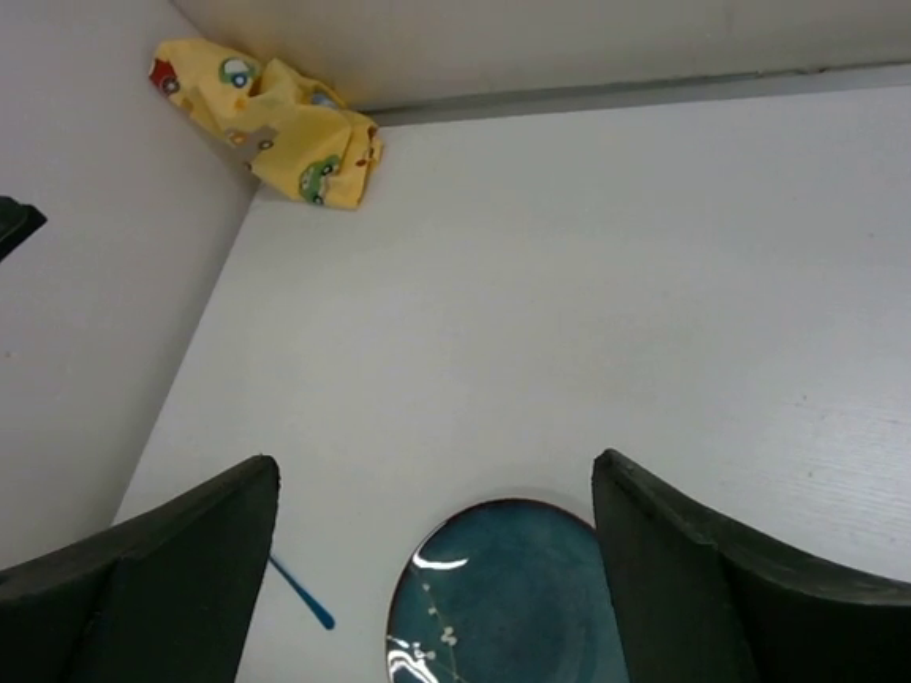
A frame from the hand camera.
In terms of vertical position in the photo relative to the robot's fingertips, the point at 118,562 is further down.
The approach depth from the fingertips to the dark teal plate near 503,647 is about 7 cm.
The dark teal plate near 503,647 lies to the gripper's right.
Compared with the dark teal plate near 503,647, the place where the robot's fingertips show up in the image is higher.
